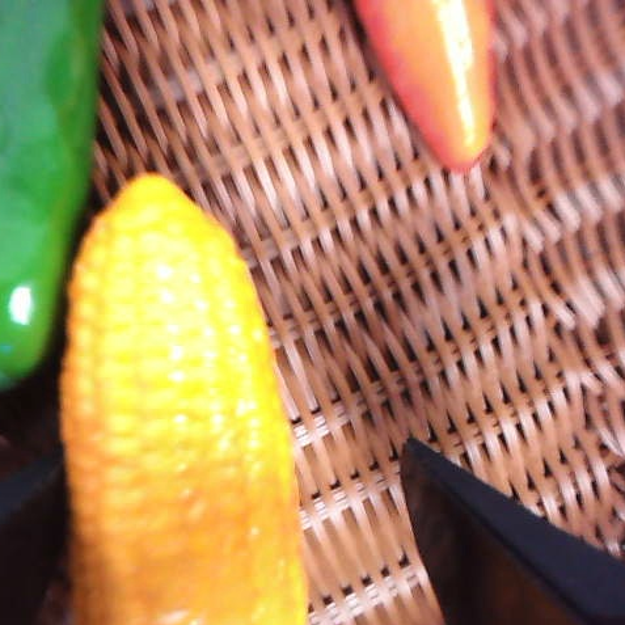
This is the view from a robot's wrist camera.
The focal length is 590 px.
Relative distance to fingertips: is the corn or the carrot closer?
It's the corn that's closer.
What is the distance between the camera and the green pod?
Around 4.7 inches.
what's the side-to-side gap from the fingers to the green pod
1.8 inches left, more or less.
